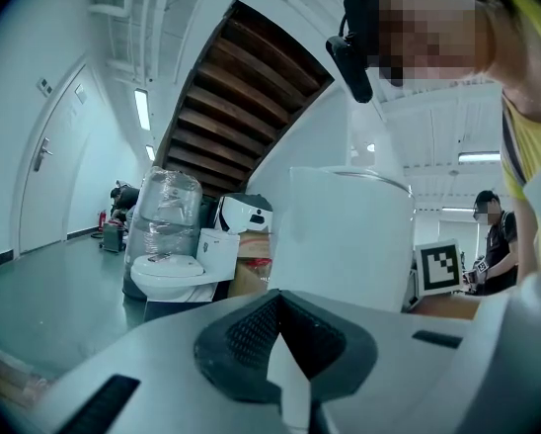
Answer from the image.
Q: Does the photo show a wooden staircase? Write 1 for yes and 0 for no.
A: 1
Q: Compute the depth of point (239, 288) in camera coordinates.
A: 1.04 m
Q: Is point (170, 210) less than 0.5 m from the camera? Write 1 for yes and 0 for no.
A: 0
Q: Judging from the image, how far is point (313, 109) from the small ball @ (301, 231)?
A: Can't see any small ball
